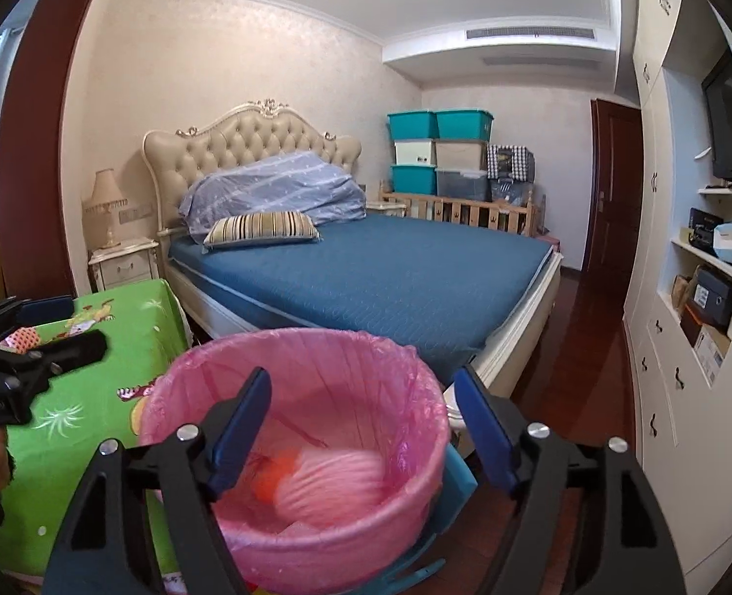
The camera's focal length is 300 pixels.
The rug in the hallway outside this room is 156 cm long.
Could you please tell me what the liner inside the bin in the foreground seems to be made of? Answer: Thin plastic
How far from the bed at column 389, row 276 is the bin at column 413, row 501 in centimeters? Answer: 84.1 cm
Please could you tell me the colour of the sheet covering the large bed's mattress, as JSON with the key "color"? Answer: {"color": "blue"}
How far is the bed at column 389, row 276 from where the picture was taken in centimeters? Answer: 95.1 cm
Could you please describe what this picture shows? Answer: A gripper is held over a bin with a pink liner in a bedroom that has a large bed with a tufted headboard, stacked storage boxes and built-in cabinets.
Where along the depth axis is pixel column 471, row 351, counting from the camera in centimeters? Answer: 62.5 cm
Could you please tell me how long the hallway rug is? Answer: 156 cm
